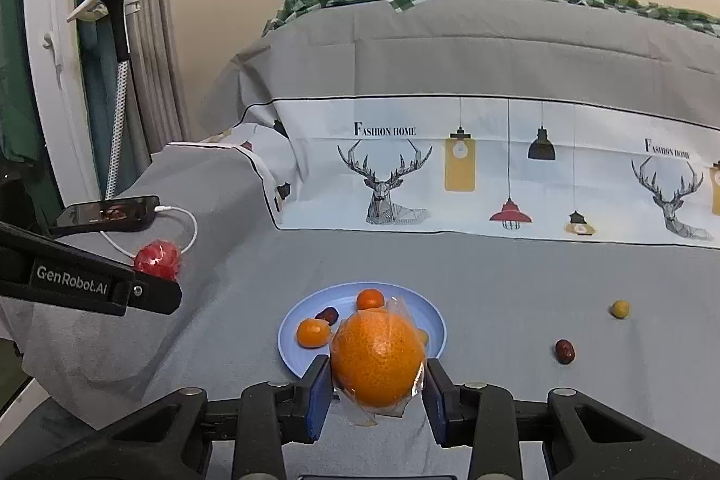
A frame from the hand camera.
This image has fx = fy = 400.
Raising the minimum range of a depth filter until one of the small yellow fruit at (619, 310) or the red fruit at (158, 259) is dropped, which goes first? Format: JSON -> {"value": "the red fruit"}
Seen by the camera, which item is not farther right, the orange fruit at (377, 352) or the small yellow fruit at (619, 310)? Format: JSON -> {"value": "the orange fruit"}
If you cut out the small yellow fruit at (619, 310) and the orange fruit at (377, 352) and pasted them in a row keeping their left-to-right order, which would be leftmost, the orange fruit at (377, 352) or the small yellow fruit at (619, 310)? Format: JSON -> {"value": "the orange fruit"}
